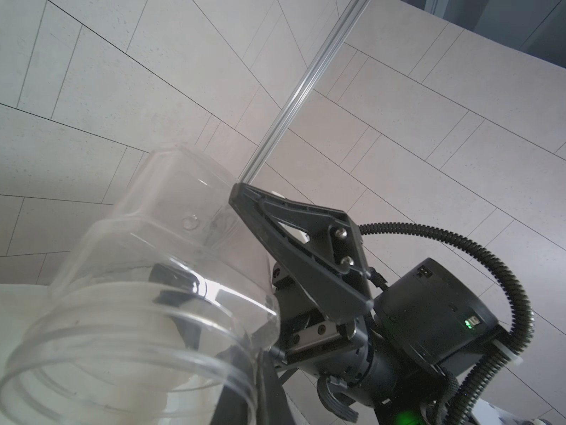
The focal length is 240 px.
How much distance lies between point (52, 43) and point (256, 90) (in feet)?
1.28

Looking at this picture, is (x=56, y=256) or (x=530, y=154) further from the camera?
(x=530, y=154)

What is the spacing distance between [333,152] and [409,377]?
1.920ft

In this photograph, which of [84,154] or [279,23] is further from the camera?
[279,23]

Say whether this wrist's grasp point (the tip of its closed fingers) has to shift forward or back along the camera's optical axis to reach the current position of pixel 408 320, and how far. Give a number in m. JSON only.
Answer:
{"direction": "forward", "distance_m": 0.090}

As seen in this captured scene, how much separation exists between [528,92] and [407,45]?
26.0 cm

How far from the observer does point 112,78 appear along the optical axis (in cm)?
33.7

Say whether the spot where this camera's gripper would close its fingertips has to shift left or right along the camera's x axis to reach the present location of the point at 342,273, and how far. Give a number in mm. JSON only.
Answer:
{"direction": "right", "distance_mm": 45}

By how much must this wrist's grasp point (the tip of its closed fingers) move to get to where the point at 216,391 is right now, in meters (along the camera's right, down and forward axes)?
(-0.019, 0.025, 0.013)

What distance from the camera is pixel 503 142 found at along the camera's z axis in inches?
22.77

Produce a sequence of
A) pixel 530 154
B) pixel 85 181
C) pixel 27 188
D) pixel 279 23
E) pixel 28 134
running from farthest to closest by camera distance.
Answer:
pixel 530 154 > pixel 279 23 > pixel 85 181 > pixel 27 188 > pixel 28 134

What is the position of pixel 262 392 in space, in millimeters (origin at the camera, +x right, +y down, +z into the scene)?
(-6, 50, 68)

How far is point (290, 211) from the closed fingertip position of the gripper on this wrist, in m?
0.08

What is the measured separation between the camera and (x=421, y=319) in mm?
179

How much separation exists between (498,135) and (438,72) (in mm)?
186

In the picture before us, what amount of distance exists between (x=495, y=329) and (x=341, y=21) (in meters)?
0.72

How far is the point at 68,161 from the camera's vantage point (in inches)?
13.81

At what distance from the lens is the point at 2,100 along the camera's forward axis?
0.852 feet

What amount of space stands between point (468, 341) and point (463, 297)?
0.089ft

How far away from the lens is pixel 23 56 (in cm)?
25.5

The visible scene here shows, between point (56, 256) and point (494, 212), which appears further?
point (494, 212)

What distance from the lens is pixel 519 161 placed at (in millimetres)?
569

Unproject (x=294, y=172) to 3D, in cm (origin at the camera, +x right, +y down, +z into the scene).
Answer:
(2.9, -11.1, 73.7)

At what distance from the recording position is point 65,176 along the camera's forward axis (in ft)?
1.18

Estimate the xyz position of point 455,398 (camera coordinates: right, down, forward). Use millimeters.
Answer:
(113, 116, 170)

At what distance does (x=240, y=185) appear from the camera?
0.333 feet

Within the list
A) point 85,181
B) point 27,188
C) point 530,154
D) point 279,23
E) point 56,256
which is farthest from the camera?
point 530,154
